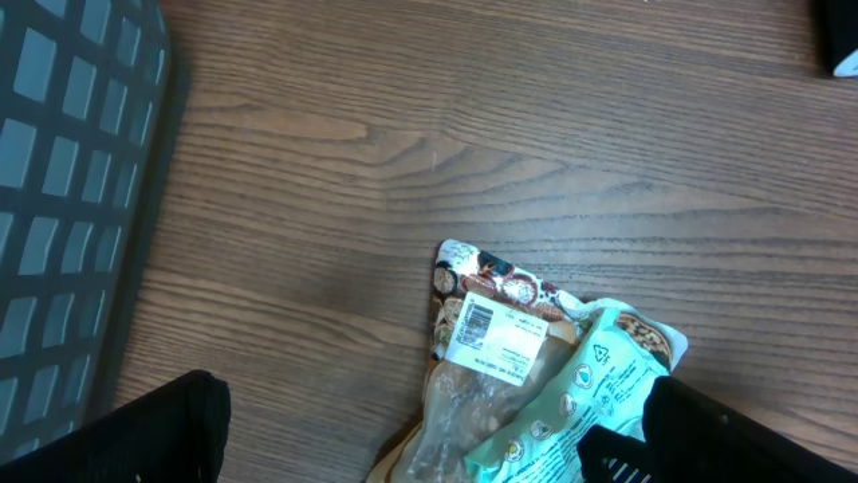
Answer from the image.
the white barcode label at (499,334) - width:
4.8 centimetres
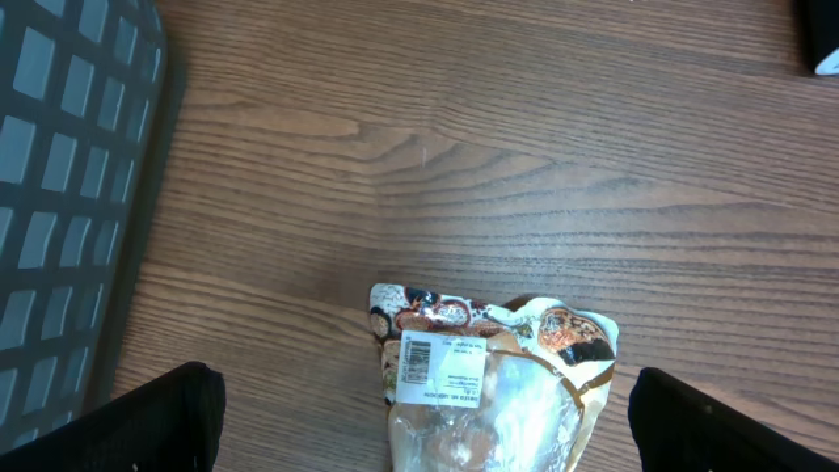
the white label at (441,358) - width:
4.9 centimetres
